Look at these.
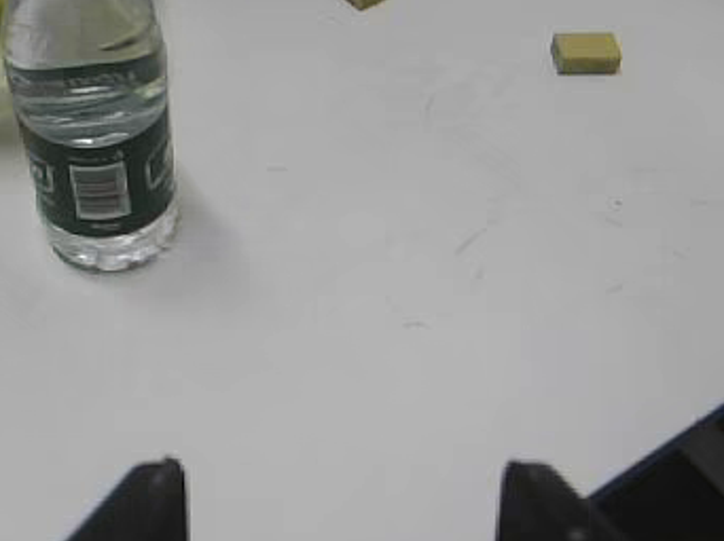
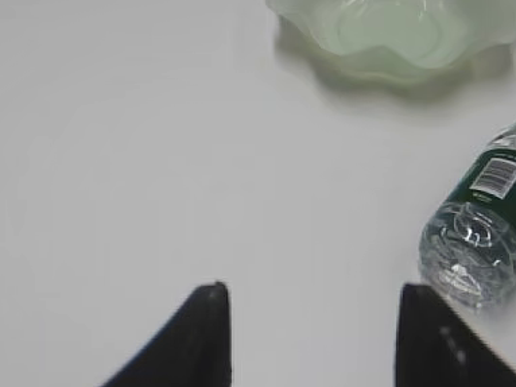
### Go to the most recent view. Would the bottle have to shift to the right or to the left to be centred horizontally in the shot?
left

